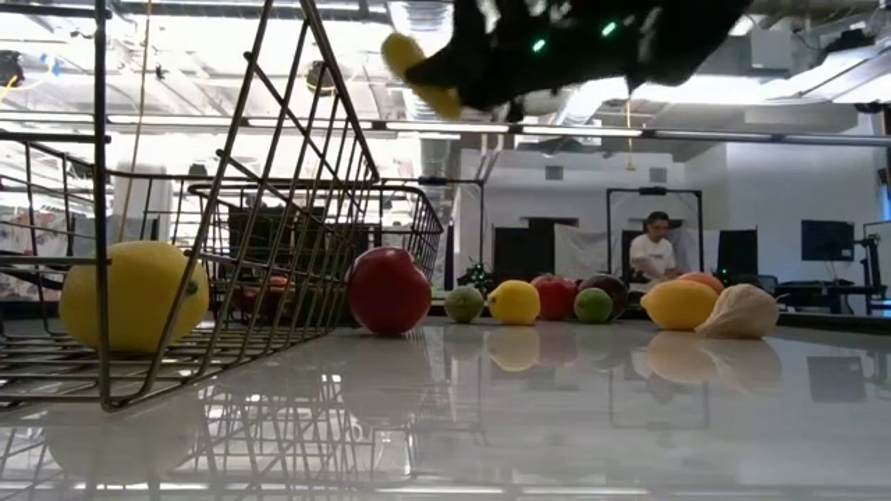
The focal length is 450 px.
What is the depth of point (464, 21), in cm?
36.0
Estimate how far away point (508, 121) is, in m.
0.514
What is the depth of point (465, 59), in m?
0.362
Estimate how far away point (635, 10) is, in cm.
40.5
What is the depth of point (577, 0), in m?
0.418
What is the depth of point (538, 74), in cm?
41.2
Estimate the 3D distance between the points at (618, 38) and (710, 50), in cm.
7.4
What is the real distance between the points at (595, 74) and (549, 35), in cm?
5.3
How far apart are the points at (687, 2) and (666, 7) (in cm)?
1.5
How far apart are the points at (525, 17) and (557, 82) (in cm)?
6.4
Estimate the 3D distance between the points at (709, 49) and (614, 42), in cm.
7.5
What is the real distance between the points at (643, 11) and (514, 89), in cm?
12.7
